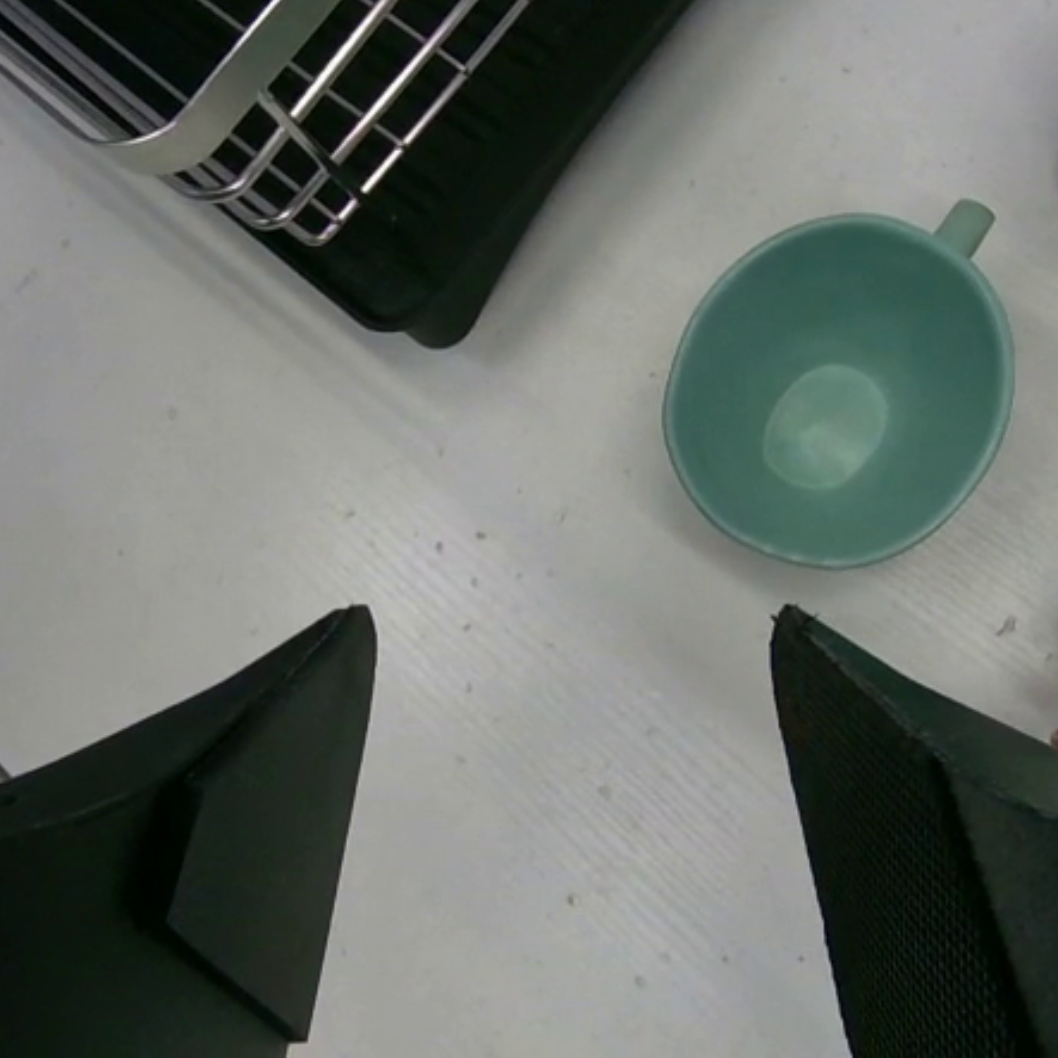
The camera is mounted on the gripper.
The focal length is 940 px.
Q: Which of the image's two halves, left or right, should you print if you want the teal-green mug in the print?
A: right
Q: If the camera were level and pointing due south, would the teal-green mug be toward the east or west?
A: west
